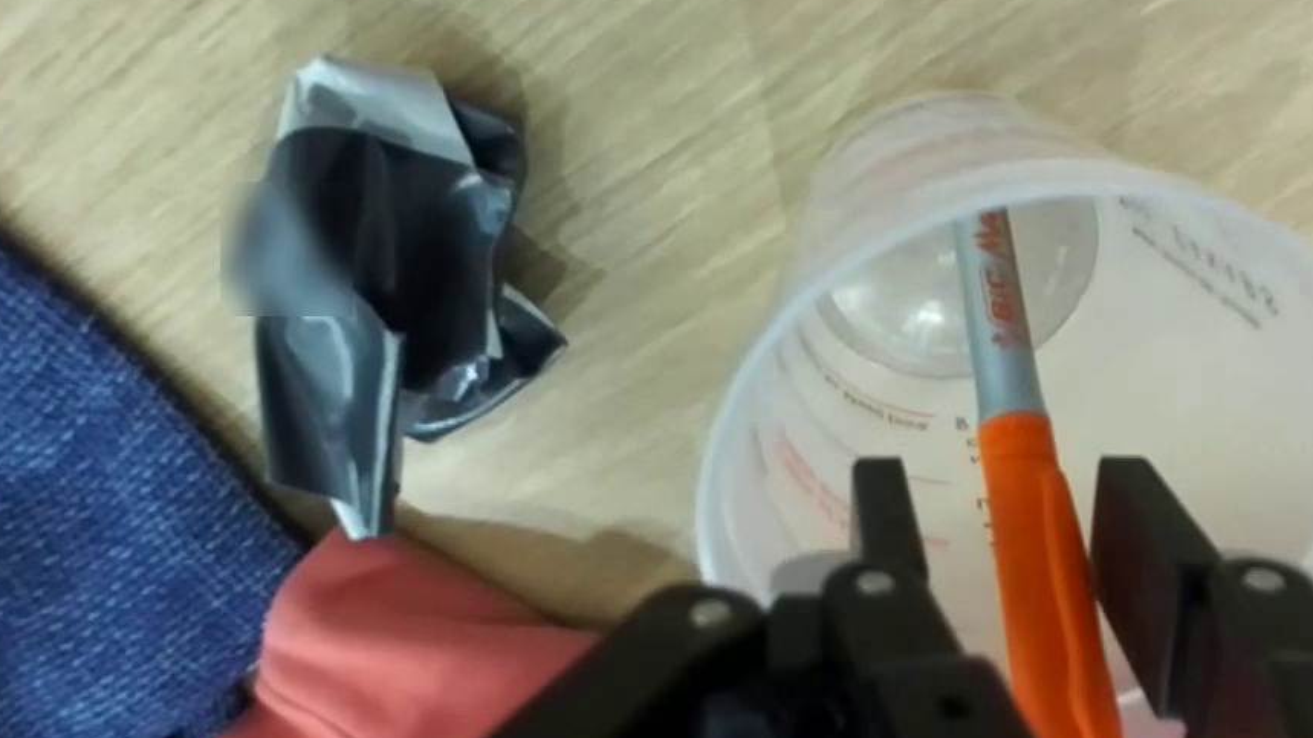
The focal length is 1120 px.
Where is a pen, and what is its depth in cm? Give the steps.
Pixel: (1038, 558)
Endpoints: (985, 507), (1069, 489)
Size in pixels = √((1069 − 985)² + (507 − 489)²) = 86 px
Physical size ≈ 1.4 cm
Depth = focal length × physical size / size in pixels = 1120 × 1.4 / 86 = 18.2 cm
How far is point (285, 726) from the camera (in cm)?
27.1
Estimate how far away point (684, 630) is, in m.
0.115
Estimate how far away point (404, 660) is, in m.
0.259
